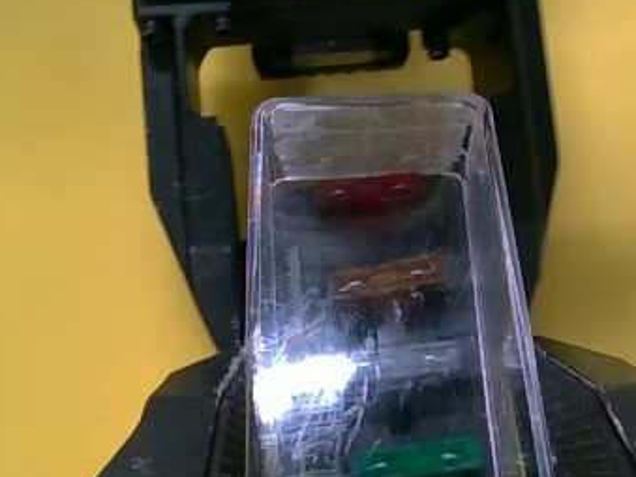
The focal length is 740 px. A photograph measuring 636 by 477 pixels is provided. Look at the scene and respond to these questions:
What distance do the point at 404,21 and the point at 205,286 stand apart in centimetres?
6.8

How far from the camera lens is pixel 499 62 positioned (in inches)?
5.76

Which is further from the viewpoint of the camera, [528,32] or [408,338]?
[528,32]

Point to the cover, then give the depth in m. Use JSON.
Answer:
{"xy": [404, 419], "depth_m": 0.092}

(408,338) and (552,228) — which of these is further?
(552,228)

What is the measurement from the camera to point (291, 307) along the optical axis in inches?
4.02

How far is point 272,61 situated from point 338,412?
92 millimetres

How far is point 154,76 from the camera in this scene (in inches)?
5.33

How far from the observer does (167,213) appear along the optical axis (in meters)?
0.128

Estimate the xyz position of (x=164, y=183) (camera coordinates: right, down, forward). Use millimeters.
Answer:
(-27, -9, 130)

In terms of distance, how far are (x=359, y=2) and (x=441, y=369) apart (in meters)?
0.076

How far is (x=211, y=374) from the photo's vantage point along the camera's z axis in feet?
0.290

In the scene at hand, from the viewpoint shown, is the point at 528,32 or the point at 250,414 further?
the point at 528,32

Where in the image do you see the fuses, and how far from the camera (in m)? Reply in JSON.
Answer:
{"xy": [419, 462], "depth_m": 0.089}

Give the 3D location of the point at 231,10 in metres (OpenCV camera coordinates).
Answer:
(-0.016, -0.041, 0.140)

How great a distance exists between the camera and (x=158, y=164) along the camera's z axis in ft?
0.428

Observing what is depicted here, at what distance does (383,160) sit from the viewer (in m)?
0.112

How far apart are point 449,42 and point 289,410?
9.8 cm

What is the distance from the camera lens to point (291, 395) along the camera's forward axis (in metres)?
0.094
